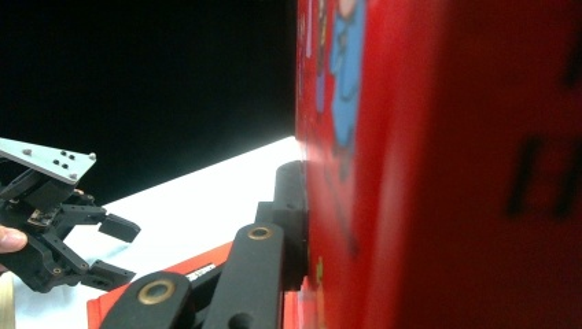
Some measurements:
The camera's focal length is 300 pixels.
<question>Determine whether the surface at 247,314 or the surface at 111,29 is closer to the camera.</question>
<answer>the surface at 247,314</answer>
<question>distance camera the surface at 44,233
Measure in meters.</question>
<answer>0.249 meters</answer>
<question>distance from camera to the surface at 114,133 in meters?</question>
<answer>1.046 meters</answer>
